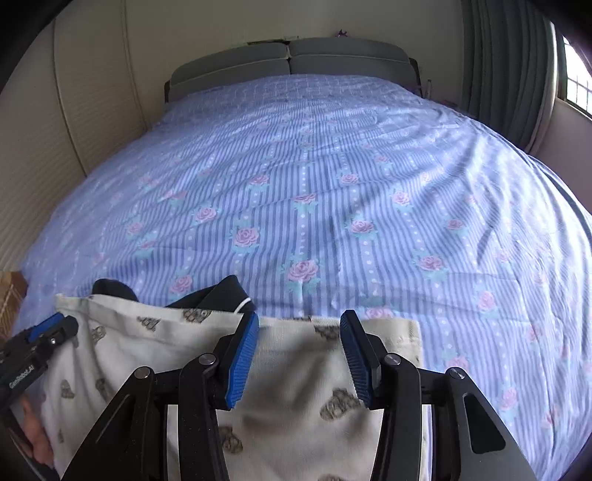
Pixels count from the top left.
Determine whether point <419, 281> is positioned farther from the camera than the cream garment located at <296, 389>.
yes
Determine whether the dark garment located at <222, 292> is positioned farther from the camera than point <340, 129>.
no
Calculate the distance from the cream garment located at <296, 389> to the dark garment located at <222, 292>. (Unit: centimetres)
around 7.7 cm
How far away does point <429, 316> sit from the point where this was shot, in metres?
around 0.139 m
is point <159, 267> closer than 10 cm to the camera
no
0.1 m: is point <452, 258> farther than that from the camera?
yes
